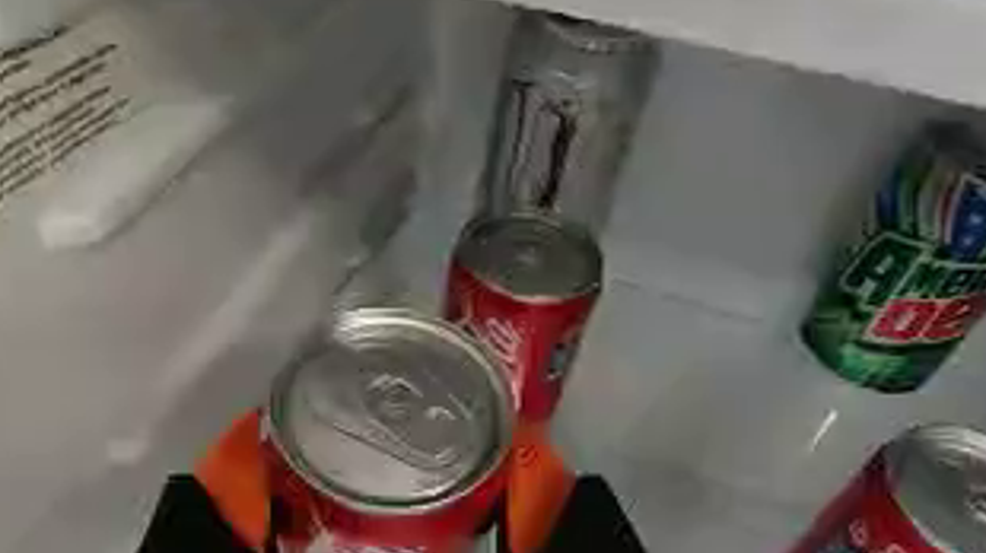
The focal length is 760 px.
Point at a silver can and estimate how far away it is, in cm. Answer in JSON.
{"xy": [574, 84], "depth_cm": 31.2}
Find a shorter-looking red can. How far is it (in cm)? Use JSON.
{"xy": [949, 545], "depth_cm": 20.7}
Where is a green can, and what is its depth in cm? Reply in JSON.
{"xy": [965, 204], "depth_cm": 31.3}
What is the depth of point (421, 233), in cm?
46.8
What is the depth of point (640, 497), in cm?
50.4
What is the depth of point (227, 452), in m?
0.162
